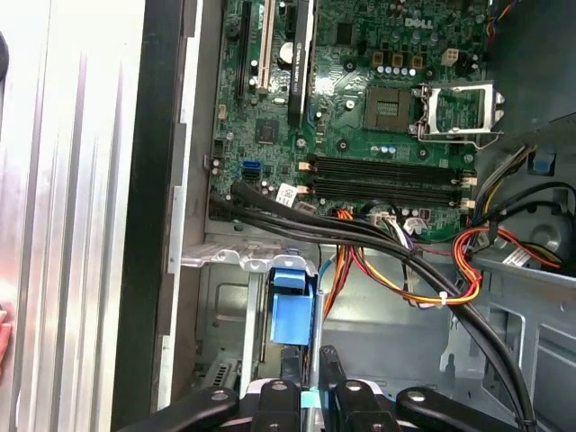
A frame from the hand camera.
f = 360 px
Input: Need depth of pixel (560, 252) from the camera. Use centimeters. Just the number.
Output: 33.5
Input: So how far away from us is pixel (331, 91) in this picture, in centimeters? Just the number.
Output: 33.0
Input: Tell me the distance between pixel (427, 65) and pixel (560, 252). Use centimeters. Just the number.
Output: 21.8
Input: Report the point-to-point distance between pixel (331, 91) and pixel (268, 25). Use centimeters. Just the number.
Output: 8.2
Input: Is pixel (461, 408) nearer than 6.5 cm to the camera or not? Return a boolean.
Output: False
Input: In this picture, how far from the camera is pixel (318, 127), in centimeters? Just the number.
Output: 32.8
